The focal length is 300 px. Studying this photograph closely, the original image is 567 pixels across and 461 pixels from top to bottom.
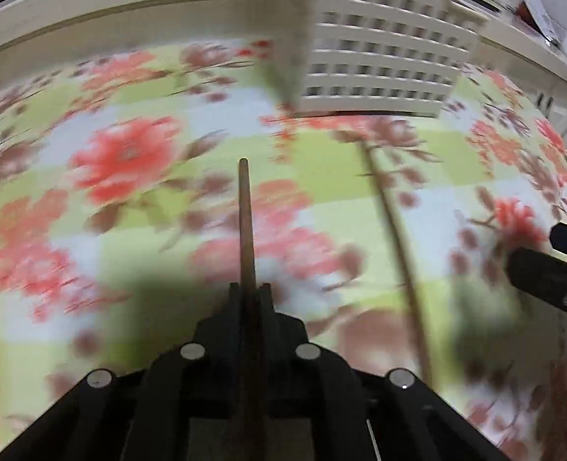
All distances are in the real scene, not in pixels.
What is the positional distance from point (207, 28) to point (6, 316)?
296 mm

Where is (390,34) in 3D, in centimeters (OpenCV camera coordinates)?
(7.1, -12.1, 15.3)

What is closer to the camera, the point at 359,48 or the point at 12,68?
the point at 359,48

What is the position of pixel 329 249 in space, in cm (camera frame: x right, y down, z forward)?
(2.3, 0.9, 15.1)

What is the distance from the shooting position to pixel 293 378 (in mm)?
72

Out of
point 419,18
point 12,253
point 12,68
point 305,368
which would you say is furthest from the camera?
point 12,68

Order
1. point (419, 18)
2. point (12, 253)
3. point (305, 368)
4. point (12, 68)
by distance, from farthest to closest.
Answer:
point (12, 68), point (419, 18), point (12, 253), point (305, 368)

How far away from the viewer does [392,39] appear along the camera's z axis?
0.514ft

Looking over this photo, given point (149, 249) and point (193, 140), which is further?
point (193, 140)

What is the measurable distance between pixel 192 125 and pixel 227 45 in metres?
0.131

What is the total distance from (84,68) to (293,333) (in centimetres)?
30.2

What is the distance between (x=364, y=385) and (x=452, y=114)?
0.899 ft

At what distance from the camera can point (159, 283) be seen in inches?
5.09

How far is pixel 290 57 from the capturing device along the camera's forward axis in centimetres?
17.8

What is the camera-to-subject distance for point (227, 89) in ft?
0.697

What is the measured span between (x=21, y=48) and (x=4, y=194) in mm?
185

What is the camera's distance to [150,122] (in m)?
0.183

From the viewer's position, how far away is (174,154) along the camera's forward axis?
0.171 m

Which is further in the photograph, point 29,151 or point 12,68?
point 12,68

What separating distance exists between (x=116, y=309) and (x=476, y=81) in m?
0.464

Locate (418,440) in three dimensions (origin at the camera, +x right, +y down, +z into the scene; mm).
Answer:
(30, 44, 48)

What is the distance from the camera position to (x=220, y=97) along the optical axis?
0.674 feet

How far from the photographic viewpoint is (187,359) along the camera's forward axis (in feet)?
0.234
